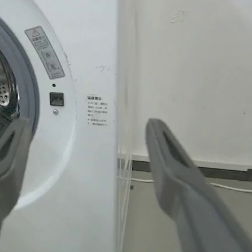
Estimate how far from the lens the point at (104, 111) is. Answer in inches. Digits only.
16.7

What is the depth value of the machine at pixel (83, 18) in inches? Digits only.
14.6

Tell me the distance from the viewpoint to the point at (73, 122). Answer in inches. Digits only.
17.9

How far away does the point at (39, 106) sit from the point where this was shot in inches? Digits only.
17.9

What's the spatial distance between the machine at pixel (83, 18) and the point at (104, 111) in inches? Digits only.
5.2

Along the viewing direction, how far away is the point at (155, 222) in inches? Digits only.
35.3

